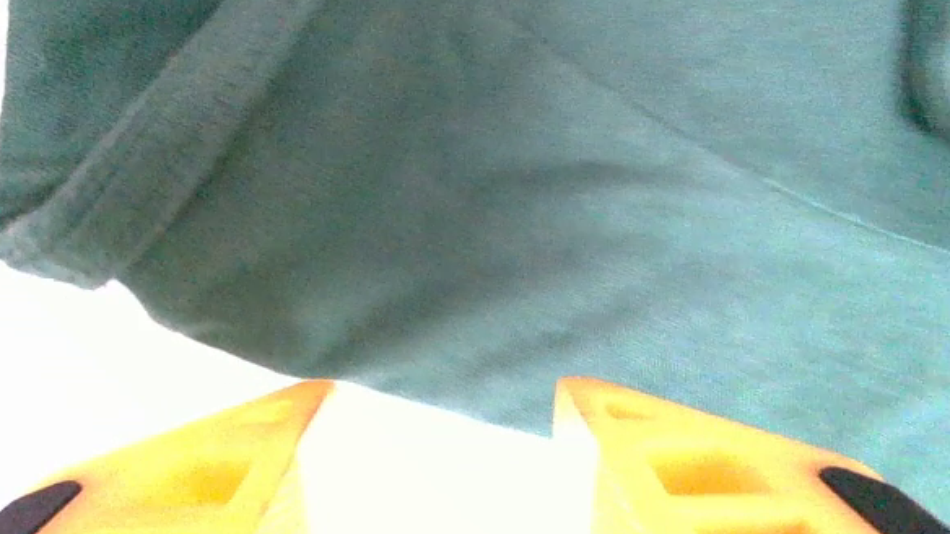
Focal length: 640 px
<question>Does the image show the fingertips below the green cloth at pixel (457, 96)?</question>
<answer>Yes.</answer>
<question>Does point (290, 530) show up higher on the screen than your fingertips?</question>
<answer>No.</answer>
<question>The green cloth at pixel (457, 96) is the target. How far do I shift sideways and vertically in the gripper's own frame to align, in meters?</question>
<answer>Right by 0.002 meters; up by 0.034 meters.</answer>
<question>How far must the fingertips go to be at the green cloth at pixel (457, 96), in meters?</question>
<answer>0.054 meters.</answer>
